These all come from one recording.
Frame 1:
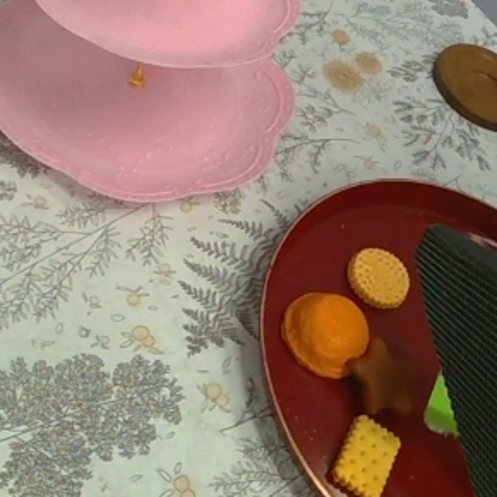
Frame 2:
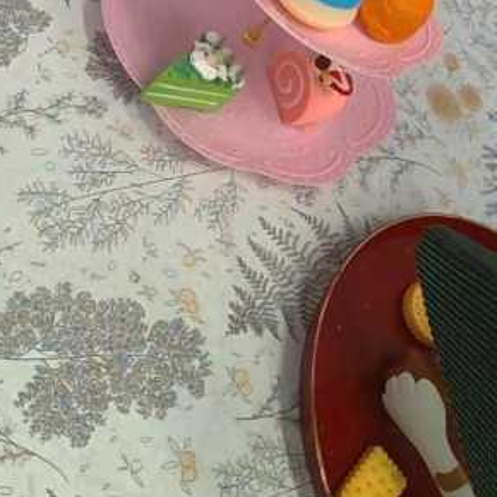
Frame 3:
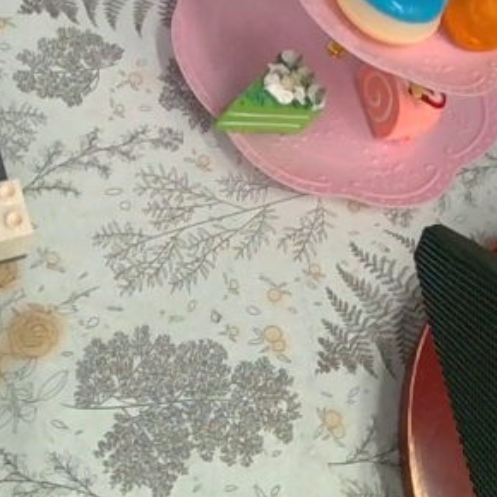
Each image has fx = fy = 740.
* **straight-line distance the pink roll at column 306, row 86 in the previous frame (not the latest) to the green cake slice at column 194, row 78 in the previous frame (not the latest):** 9.2 centimetres
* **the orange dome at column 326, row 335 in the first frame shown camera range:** 49.0 centimetres
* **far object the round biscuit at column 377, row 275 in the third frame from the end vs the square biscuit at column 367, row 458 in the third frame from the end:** The round biscuit
